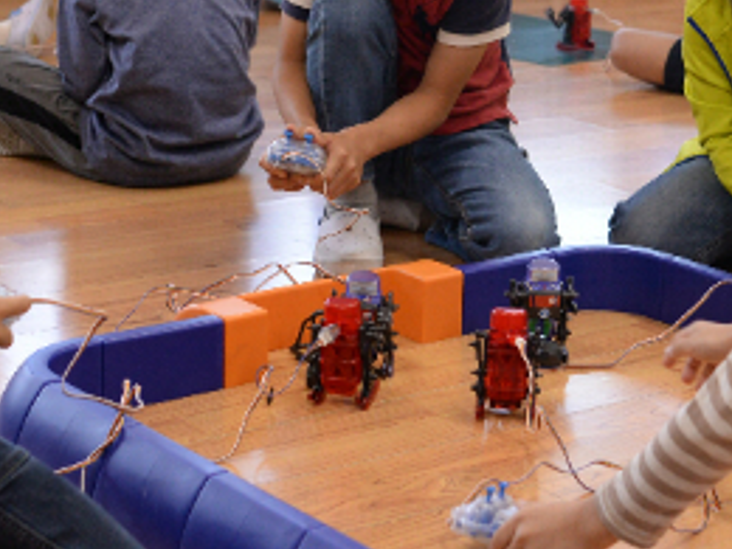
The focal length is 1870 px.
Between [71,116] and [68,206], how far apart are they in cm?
24

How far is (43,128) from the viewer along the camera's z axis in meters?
3.16

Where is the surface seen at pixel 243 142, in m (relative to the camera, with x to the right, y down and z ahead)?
(-0.21, -0.23, 3.18)

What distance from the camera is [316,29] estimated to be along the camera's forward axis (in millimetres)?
2731

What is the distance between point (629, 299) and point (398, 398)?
1.55ft

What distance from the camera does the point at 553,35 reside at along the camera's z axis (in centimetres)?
462

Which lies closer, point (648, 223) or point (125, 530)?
point (125, 530)

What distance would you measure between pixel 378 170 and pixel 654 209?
1.48 ft

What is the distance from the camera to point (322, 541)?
1.56m

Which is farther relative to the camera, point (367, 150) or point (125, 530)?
point (367, 150)

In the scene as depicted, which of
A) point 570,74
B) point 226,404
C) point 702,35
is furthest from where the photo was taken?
point 570,74

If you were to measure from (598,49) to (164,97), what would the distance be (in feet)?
5.59

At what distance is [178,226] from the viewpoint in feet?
9.36

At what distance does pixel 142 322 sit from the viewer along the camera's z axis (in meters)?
2.38

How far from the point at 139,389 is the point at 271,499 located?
0.42 meters

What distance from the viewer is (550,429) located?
2.06 meters

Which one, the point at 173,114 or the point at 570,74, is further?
the point at 570,74

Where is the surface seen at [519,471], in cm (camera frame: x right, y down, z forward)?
(16, 20, 194)

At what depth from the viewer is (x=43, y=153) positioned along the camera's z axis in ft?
10.6

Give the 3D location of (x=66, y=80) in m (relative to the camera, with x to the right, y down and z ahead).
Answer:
(-0.51, -0.33, 3.14)

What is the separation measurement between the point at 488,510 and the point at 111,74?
157 cm

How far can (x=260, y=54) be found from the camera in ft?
14.0

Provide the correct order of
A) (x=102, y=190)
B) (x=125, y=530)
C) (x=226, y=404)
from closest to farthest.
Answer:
(x=125, y=530) < (x=226, y=404) < (x=102, y=190)
